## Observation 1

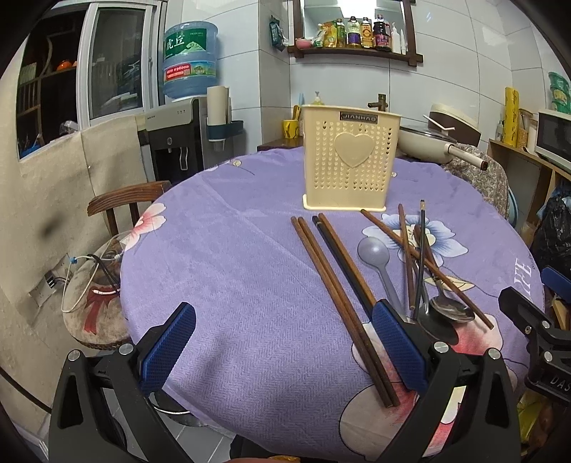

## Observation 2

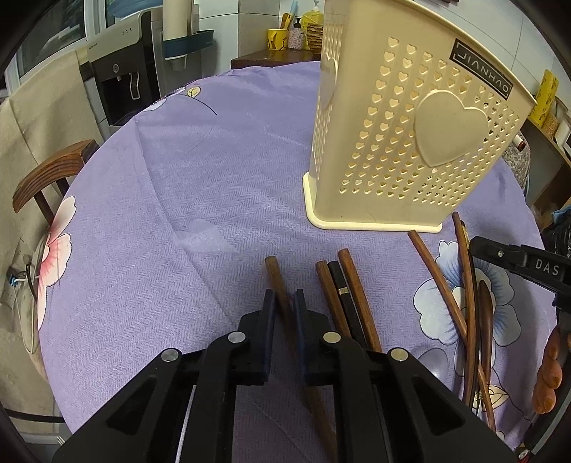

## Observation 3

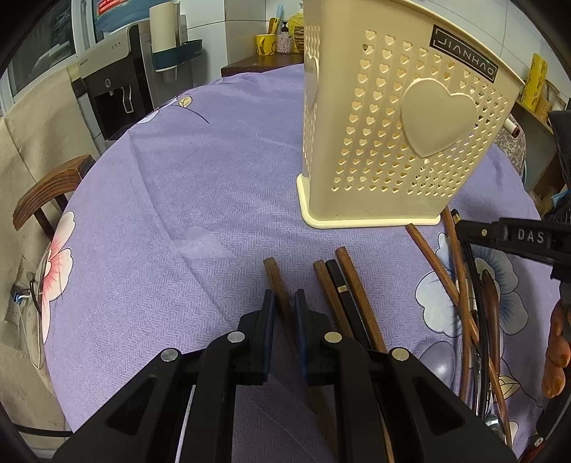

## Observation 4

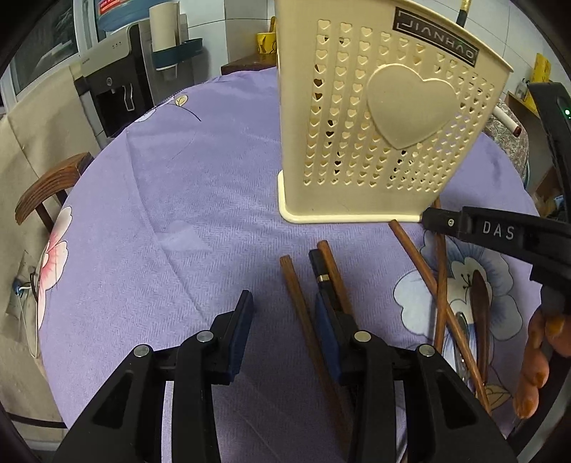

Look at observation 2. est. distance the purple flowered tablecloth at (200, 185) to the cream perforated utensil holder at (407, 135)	16 cm
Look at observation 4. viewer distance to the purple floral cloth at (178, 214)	16 cm
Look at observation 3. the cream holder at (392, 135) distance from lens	10 cm
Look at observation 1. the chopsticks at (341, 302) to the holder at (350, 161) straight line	20 cm
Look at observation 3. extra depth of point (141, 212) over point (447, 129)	8 cm
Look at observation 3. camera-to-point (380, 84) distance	7 cm
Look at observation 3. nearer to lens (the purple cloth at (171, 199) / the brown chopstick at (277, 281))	the brown chopstick
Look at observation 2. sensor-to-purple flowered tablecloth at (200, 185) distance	18 cm
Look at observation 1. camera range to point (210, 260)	23 cm
